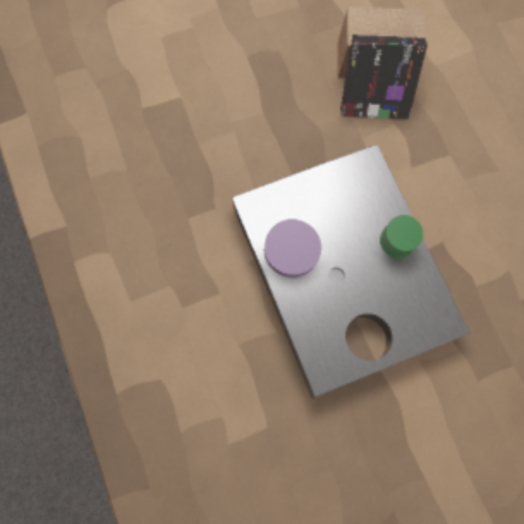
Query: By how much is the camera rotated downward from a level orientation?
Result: about 77 degrees
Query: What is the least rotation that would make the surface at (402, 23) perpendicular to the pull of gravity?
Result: about 0 degrees
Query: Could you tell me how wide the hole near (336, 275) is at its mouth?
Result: about 1.4 centimetres
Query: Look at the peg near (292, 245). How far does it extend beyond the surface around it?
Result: about 1.2 centimetres
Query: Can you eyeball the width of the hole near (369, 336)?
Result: about 3.8 centimetres
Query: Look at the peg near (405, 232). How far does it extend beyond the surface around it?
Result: about 2.6 centimetres
